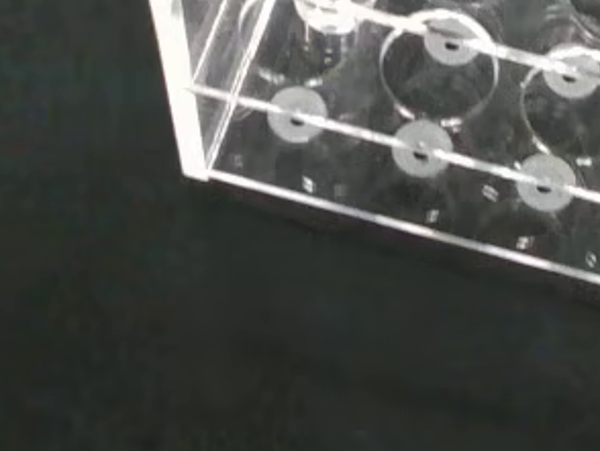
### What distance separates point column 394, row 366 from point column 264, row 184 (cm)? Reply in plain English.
A string stretched from point column 394, row 366 to point column 264, row 184 would measure 4.2 cm.

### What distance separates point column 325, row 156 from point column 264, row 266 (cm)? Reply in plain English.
A string stretched from point column 325, row 156 to point column 264, row 266 would measure 2.4 cm.

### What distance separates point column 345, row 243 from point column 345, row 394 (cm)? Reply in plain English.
A string stretched from point column 345, row 243 to point column 345, row 394 would measure 2.8 cm.

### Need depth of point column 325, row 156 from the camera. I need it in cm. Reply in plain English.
In this image, the depth of point column 325, row 156 is roughly 23.4 cm.

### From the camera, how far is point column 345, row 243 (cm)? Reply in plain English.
Looking through the camera, point column 345, row 243 is about 23.0 cm away.

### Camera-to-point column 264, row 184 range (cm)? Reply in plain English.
Point column 264, row 184 sits 23.3 cm from the camera.

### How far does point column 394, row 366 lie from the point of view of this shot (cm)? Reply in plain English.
The photo places point column 394, row 366 at a depth of 22.1 cm.

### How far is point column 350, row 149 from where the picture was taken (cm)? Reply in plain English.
Seen from the camera, point column 350, row 149 lies at a depth of 23.4 cm.

